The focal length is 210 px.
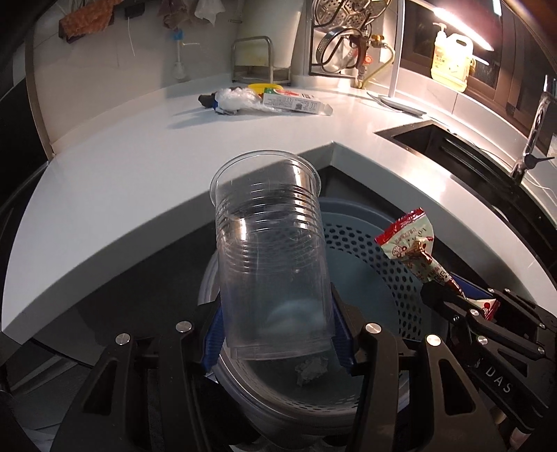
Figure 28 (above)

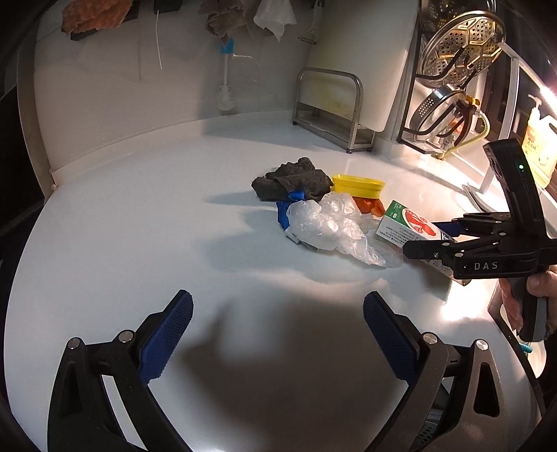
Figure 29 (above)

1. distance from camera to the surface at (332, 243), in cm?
It's roughly 18.1 cm from the lens.
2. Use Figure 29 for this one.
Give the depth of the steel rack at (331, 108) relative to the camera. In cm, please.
Looks like 40.3 cm.
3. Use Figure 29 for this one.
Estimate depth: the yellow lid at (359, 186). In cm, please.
I'd estimate 23.4 cm.
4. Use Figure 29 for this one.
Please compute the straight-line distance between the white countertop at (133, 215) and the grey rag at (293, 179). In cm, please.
The distance is about 20.7 cm.
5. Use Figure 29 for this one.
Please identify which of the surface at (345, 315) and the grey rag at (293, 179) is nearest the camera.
It looks like the surface at (345, 315) is nearer.
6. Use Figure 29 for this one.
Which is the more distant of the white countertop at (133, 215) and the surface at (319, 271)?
I'd go with the white countertop at (133, 215).
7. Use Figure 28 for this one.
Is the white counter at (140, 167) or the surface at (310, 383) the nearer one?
The white counter at (140, 167) is closer to the camera.
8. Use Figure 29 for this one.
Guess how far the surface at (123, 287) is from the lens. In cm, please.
15.5 cm.
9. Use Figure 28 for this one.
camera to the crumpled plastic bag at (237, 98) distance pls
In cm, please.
Somewhere near 28.8 cm.
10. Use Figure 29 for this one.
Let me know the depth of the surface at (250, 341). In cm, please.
13.8 cm or so.
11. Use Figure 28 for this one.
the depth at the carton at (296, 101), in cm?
31.0 cm.
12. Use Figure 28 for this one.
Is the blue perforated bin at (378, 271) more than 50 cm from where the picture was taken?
nope
